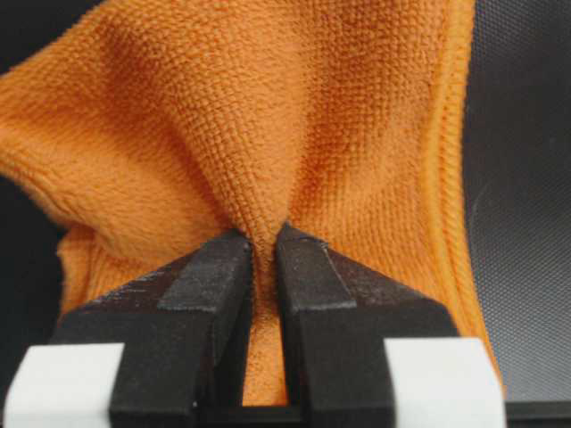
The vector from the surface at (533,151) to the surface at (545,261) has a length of four centimetres.
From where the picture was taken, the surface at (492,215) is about seventeen centimetres away.
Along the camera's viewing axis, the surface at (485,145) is seventeen centimetres out.
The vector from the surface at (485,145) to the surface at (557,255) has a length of four centimetres.
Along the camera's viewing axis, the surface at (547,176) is seventeen centimetres out.
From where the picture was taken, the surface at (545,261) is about eighteen centimetres away.
